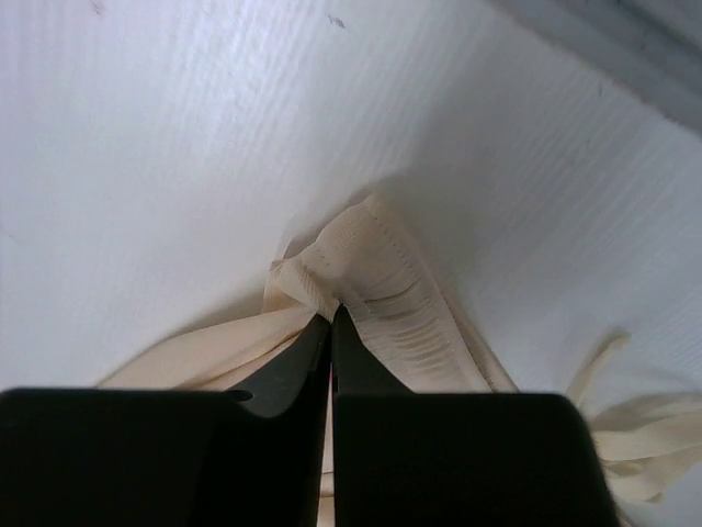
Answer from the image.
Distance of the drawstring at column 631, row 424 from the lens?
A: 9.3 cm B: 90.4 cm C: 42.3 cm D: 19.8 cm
D
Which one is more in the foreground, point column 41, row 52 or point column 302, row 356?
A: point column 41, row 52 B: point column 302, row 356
B
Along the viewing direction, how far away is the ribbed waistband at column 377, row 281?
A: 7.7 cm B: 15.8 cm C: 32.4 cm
B
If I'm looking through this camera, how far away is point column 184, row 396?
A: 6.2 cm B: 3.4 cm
B
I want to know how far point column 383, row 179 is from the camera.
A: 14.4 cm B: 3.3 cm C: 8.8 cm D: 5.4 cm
A
